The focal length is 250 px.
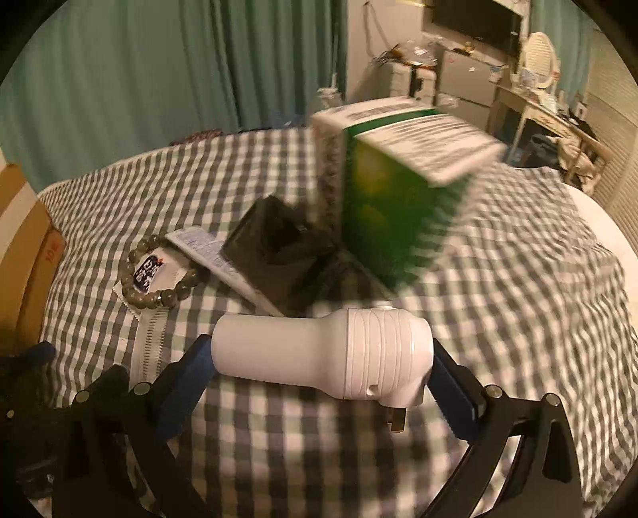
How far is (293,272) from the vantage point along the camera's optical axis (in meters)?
0.125

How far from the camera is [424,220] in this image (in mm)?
85

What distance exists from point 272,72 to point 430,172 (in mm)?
1831

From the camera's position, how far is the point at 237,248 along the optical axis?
141 mm

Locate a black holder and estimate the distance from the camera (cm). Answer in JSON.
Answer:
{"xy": [275, 246], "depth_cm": 12.8}

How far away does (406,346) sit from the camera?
0.279 feet

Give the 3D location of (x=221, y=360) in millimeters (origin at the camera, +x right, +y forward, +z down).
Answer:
(-42, 94, 40)

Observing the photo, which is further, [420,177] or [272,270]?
[272,270]

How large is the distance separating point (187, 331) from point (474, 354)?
0.570ft

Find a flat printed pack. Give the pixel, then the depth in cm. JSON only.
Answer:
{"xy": [215, 259], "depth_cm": 14.8}

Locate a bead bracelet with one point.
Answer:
(159,279)

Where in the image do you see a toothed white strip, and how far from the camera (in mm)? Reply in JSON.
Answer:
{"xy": [150, 343], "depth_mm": 128}

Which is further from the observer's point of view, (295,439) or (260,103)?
(260,103)

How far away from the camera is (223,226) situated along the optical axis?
0.182 meters

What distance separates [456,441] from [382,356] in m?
0.075

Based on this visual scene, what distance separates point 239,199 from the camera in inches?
7.73

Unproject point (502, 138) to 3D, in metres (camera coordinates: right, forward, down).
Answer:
(1.286, 1.188, -0.903)

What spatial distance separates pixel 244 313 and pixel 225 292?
0.021 metres

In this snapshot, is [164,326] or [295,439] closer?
[295,439]

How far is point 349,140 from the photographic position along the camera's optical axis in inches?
3.68

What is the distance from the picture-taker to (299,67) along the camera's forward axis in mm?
1259

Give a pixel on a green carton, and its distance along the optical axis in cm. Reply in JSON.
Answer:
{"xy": [391, 191], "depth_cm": 9.1}
